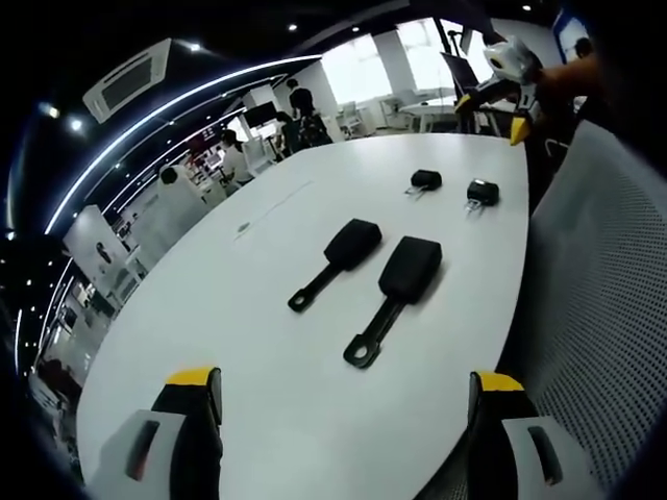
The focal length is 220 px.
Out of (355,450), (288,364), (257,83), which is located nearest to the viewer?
(355,450)

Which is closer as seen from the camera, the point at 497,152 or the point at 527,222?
the point at 527,222

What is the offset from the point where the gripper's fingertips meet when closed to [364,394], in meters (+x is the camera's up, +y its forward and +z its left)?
(-0.054, 0.052, -0.015)

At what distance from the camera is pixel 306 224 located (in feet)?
1.37

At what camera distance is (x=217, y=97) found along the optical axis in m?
3.51

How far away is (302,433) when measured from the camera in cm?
15.3

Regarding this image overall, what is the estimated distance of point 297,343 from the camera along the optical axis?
0.755 ft

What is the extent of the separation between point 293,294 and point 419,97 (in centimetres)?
311.8

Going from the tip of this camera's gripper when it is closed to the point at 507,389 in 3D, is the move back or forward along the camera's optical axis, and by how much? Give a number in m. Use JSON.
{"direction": "back", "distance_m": 0.050}

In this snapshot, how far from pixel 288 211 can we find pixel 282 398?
409mm

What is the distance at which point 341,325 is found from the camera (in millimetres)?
229

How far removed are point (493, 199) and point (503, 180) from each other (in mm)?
104

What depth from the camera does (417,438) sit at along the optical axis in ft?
0.41

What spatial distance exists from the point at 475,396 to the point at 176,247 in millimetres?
1001

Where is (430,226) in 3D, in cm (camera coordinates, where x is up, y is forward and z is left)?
(5.5, 29.4, -12.5)

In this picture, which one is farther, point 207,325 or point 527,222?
point 207,325

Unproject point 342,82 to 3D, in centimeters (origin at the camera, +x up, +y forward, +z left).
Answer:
(393.4, 357.1, 1.7)

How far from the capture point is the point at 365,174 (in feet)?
1.69

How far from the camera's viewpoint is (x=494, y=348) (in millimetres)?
151

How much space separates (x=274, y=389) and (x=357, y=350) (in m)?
0.10

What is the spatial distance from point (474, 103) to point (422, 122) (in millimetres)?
1890

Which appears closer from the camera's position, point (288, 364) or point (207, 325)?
point (288, 364)

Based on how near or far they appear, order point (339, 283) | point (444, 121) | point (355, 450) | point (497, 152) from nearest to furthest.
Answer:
point (355, 450) < point (339, 283) < point (497, 152) < point (444, 121)

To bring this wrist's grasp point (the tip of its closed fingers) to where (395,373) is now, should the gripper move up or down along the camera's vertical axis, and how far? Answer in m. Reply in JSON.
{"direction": "down", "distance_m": 0.036}

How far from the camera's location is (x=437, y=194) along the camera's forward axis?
0.35 m

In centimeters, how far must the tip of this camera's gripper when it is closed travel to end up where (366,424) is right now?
8.1

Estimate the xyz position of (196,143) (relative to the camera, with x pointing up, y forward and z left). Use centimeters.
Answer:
(305.4, 400.6, 367.9)
